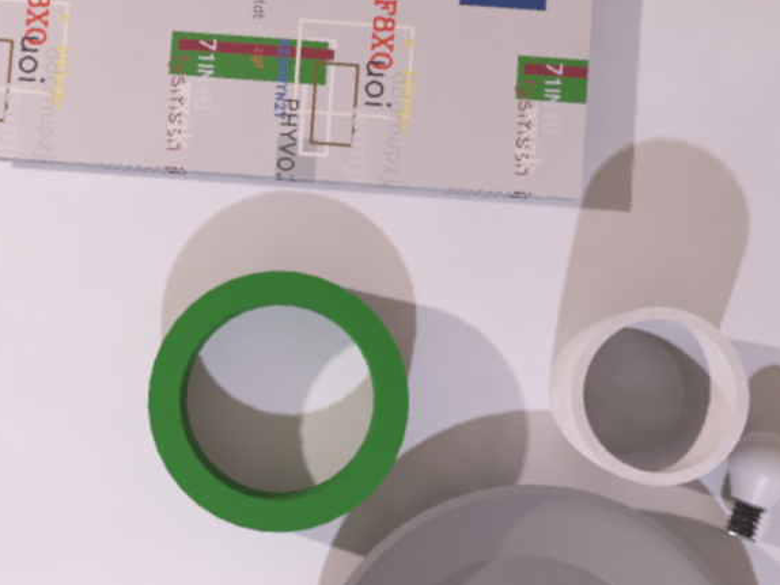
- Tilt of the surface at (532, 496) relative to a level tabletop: 50 degrees
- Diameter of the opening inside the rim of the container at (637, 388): 5.5 centimetres
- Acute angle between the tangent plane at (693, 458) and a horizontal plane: 88 degrees
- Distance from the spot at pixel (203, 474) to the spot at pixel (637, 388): 17.6 centimetres
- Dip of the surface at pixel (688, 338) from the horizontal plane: 88 degrees
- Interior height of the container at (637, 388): 4.2 centimetres
